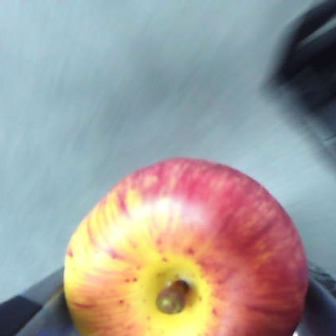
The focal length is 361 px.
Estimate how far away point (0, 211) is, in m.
0.289
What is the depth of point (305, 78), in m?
0.298
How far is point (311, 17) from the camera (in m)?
0.295
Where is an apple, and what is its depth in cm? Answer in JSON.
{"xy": [184, 270], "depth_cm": 8.8}
